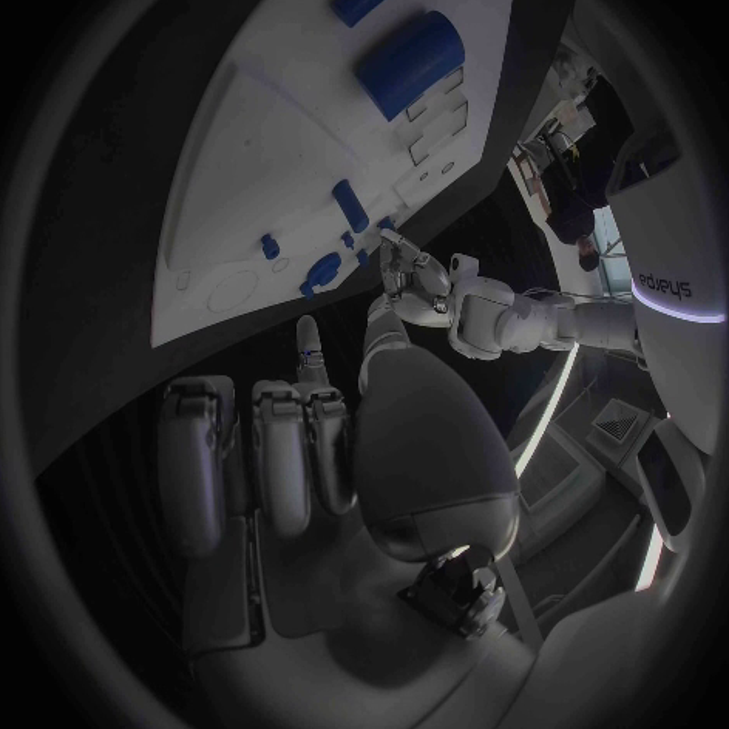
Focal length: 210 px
In camera coordinates, the tiny peg seen at (269, 244) has a depth of 14.5 centimetres.
In camera coordinates, pixel (311, 152) has a depth of 10.5 centimetres.
In camera coordinates, pixel (356, 210) has a depth of 15.3 centimetres.
In camera coordinates, pixel (212, 303) has a depth of 18.6 centimetres.
